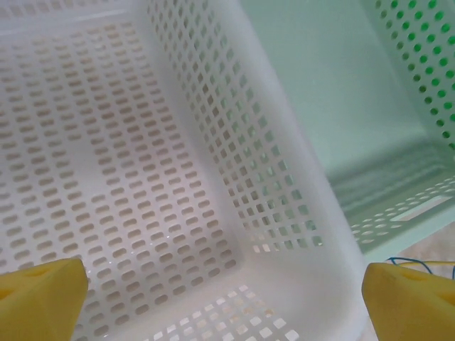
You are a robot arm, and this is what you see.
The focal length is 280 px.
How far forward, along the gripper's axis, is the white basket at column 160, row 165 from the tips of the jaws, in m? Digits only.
0.160
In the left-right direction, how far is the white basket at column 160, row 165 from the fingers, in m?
left: 0.058
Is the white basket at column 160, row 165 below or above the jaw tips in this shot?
above
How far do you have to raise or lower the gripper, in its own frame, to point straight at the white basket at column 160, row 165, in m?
down: 0.033
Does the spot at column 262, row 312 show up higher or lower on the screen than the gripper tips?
lower
